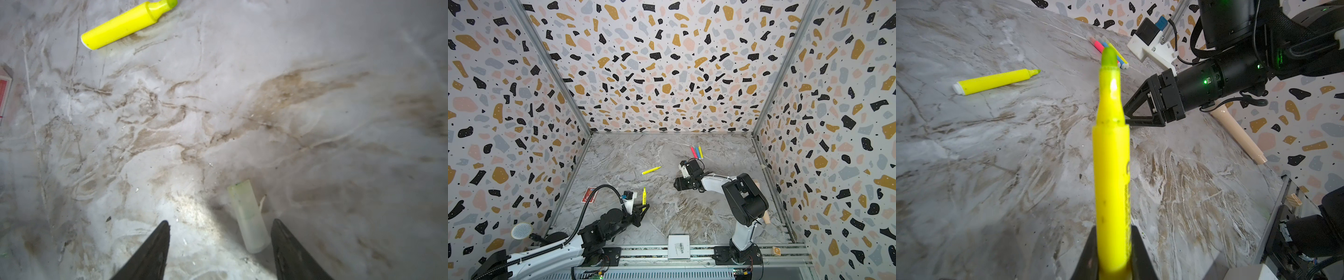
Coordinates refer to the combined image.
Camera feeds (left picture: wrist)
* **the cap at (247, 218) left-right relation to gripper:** right
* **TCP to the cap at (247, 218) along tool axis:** 9 millimetres
